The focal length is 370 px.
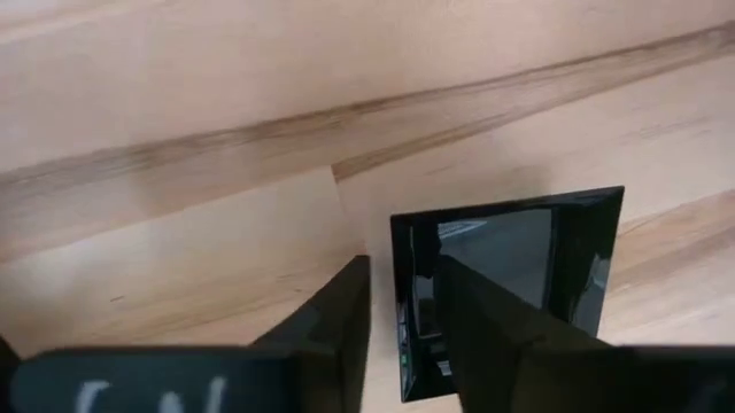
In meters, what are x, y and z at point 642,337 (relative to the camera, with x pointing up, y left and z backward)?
(-0.049, -0.104, -0.141)

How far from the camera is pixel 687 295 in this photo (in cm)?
13.6

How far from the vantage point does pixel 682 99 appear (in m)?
0.108

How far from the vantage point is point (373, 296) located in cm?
11.6

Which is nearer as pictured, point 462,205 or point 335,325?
point 335,325

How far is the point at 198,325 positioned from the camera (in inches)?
4.37

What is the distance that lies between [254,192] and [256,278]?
2.6 cm

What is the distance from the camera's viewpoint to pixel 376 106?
3.77 inches

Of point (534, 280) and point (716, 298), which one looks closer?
point (534, 280)

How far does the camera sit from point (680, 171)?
117 millimetres

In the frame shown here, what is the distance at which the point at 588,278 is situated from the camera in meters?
0.110

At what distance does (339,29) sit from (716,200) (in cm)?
13.4

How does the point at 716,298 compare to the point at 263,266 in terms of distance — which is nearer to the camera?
the point at 263,266

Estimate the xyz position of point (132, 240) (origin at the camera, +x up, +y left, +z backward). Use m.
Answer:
(-0.008, 0.064, -0.099)

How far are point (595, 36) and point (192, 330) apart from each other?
0.141 m

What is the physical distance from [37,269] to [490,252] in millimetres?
125

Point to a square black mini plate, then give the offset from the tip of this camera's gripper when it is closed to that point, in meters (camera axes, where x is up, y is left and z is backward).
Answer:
(510, 250), offset (0.007, -0.032, -0.001)

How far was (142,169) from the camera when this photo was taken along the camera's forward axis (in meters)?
0.093
